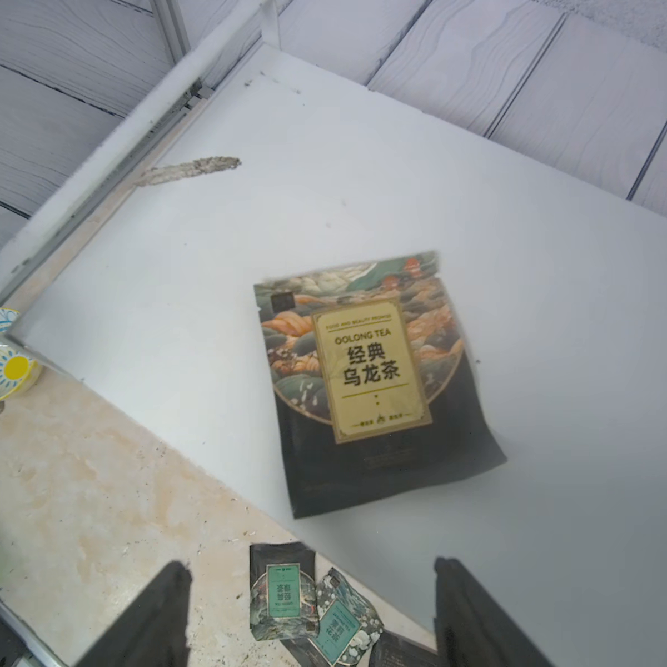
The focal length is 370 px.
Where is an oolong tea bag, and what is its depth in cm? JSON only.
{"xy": [283, 617], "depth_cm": 41.1}
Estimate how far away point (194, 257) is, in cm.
16.6
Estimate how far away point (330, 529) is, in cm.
13.3
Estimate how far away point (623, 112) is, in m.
0.38
